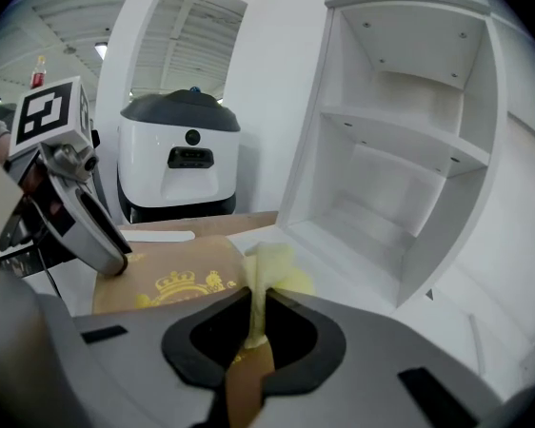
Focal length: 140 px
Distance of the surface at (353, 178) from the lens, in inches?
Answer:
Estimated at 15.7 in.
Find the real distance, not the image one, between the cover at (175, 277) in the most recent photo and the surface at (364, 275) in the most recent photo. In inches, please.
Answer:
My estimate is 11.4 in.
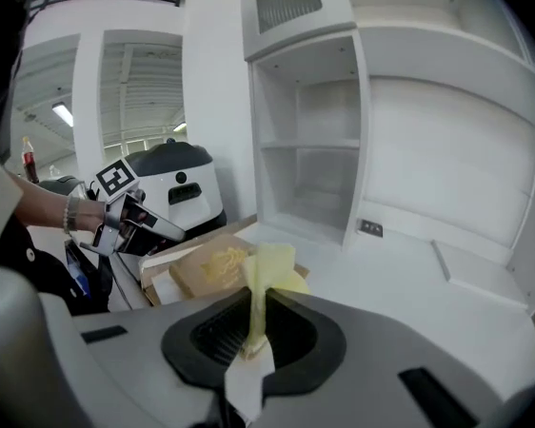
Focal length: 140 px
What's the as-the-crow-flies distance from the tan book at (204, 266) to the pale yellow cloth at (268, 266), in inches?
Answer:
Somewhere around 7.3 in.
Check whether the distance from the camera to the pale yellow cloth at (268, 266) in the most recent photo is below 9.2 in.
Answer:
yes
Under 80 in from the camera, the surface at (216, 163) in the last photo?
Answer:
yes
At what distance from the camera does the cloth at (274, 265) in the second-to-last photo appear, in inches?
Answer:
Estimated at 4.1 in.
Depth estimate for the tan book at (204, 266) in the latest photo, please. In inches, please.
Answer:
I'd estimate 9.4 in.
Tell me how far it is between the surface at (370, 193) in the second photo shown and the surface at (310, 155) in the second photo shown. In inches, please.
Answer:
10.5 in
